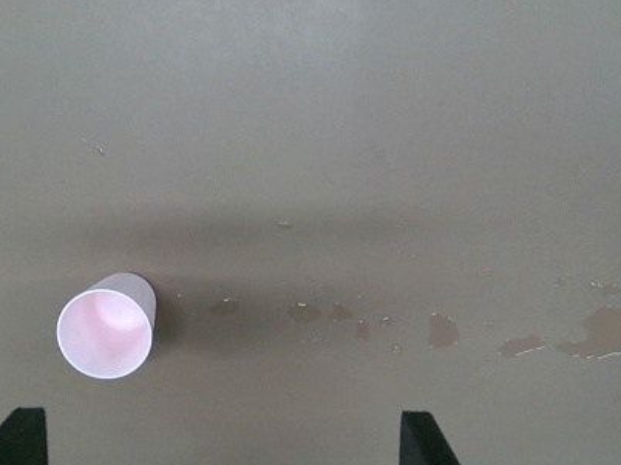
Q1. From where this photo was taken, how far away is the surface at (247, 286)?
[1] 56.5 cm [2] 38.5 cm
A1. 1

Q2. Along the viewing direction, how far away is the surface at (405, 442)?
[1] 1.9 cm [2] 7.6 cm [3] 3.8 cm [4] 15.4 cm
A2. 4

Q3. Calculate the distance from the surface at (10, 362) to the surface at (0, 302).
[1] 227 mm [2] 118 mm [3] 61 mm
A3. 3

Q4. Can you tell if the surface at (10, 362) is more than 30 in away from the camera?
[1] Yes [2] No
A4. 2

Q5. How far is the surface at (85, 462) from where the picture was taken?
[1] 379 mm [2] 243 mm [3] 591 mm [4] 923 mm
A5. 3

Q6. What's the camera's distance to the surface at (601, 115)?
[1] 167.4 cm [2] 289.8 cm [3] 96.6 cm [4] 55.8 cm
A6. 4

